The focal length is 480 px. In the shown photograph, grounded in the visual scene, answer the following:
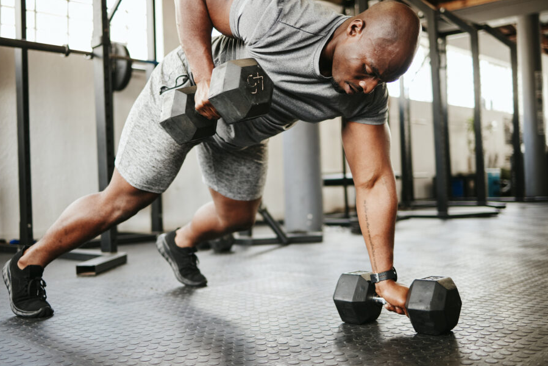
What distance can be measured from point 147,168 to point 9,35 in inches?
118

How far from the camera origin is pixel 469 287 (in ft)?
5.53

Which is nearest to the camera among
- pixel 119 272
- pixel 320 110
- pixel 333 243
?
pixel 320 110

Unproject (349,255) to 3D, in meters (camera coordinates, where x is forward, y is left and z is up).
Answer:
(2.58, -0.40, -0.38)

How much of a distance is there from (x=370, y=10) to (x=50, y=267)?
2134 mm

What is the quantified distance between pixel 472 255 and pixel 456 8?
5497 millimetres

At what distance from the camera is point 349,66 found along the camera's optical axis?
42.4 inches

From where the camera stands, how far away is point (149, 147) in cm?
137

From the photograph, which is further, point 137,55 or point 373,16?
point 137,55

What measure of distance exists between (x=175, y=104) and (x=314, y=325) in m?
0.67

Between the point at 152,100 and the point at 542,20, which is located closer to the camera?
the point at 152,100

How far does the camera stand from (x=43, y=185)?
362cm

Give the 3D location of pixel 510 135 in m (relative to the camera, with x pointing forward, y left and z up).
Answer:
(11.39, -5.52, 1.12)

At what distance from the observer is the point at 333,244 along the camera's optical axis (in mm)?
3134

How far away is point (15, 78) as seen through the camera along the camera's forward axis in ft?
10.6

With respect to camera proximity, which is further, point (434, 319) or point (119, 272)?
point (119, 272)

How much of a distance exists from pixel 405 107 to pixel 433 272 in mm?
4284

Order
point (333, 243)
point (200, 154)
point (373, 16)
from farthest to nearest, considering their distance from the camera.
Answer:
point (333, 243), point (200, 154), point (373, 16)

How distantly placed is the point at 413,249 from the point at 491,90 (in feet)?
32.1

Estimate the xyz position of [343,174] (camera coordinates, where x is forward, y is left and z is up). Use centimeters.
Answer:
(444, -63, 8)

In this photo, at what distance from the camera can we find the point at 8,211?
3.44 m

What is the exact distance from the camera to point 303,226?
364cm

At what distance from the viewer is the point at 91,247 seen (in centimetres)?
335
